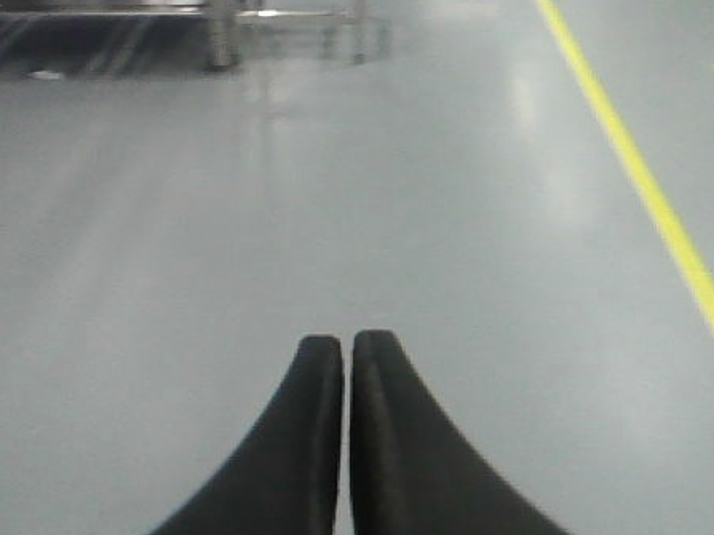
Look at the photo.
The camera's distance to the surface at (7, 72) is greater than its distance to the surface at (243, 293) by 1.10 metres.
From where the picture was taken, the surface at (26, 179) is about 2.19 metres away.
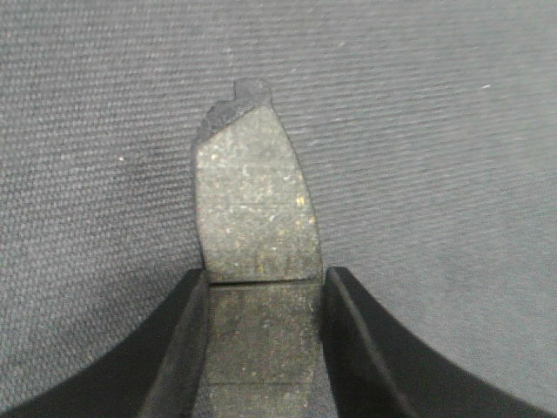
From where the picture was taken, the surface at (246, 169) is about 0.12 metres away.
